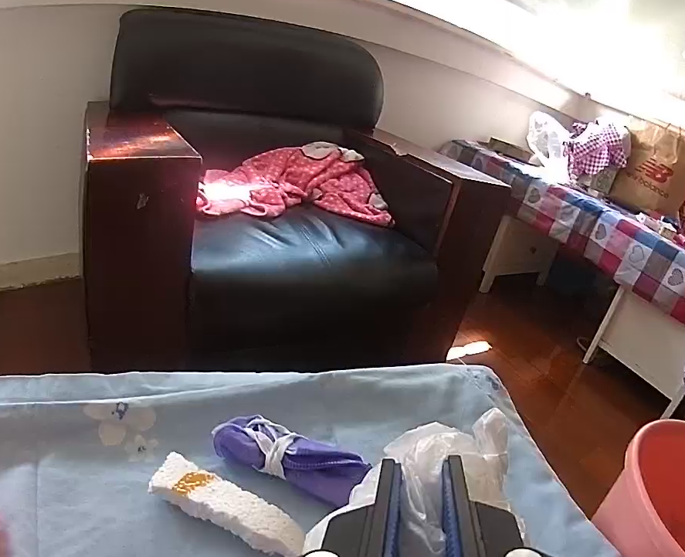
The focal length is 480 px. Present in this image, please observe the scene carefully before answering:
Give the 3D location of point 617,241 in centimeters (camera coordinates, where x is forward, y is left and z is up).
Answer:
(131.4, -84.6, 14.3)

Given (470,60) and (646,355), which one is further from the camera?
(470,60)

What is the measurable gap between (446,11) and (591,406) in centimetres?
141.7

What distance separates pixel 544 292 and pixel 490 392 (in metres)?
1.776

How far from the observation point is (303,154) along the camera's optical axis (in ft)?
3.911

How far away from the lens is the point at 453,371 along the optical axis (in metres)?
0.381

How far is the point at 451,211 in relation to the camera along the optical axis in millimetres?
985

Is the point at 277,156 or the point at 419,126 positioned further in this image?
the point at 419,126

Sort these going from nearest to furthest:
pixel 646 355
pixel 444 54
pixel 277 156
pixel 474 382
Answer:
pixel 474 382 → pixel 277 156 → pixel 646 355 → pixel 444 54

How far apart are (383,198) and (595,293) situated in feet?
4.220

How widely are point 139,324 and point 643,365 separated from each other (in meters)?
1.429

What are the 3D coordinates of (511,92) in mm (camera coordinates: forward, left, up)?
(1853, -685, 825)

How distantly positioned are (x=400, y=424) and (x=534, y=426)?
0.939m

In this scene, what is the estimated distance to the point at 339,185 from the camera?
116.9 centimetres

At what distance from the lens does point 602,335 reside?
1.426 m

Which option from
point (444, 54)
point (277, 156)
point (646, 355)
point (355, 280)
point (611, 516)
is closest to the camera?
point (611, 516)

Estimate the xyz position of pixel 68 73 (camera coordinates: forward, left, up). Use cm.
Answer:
(100.8, 72.5, 55.2)

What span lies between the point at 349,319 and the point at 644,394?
111.8 cm

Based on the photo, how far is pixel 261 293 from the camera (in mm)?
819

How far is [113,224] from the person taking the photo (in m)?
0.644

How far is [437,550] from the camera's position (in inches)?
4.15

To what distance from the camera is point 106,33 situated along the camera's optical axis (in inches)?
39.72

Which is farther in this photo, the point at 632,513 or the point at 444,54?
the point at 444,54
